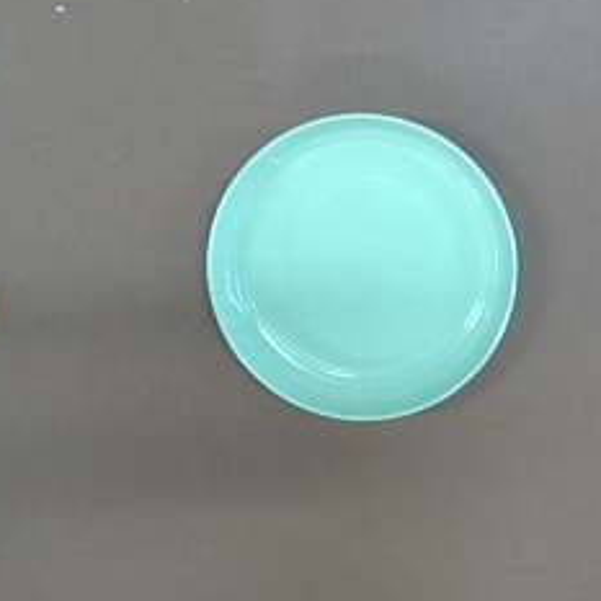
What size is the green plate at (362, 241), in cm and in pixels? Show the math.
Actual size ≈ 19.8 cm
Edge pixels: (207, 266), (517, 266)
Size in the image = 517 - 207 = 310 px
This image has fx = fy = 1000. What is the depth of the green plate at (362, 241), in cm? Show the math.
Depth = focal length · actual size / size in the image = 1000 · 19.8 / 310 = 63.9 cm
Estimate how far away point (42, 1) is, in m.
0.638
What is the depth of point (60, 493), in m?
0.698
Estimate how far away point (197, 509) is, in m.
0.697
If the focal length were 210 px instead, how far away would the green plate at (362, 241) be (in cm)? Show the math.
Depth = focal length · actual size / size in the image = 210 · 19.8 / 310 = 13.4 cm
